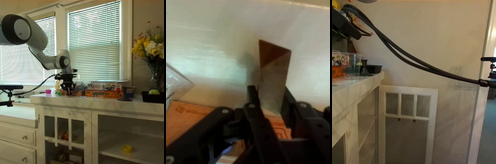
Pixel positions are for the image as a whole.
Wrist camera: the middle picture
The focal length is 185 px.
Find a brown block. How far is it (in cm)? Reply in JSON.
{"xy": [273, 75], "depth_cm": 13.4}
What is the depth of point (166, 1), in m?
0.133
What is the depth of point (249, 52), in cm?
15.6
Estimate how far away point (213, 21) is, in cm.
14.1
